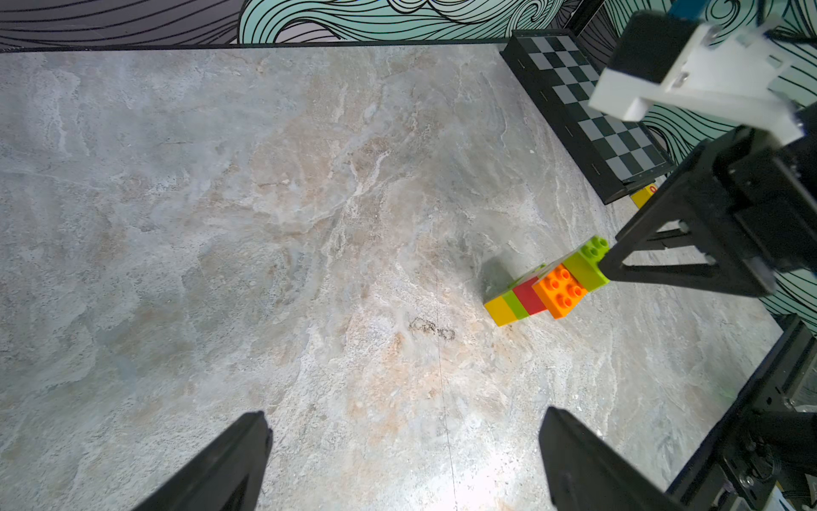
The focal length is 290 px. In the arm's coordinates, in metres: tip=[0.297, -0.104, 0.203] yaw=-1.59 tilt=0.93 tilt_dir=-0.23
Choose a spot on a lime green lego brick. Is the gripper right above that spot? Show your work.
Lime green lego brick: pixel (583, 261)
Going straight down, the gripper lands at: (347, 408)
Offset right in the image ~ 0.188 m
Offset up in the image ~ 0.110 m
Image right, in the arm's axes = (cos(yaw), sin(yaw)) = (cos(-1.59), sin(-1.59)) = (-0.019, -1.000)
Image up, in the arm's axes = (-sin(yaw), cos(yaw)) = (1.000, -0.019)
Move = offset right * image right + offset up * image up = 0.188 * (-0.019, -1.000) + 0.110 * (1.000, -0.019) = (0.106, -0.190) m
Target = tip + move = (0.297, -0.104) + (0.106, -0.190) = (0.403, -0.294) m
Distance to move = sqrt(0.106**2 + (-0.190)**2) = 0.218 m
Lined up (within 0.02 m)? 0.218 >= 0.02, so no
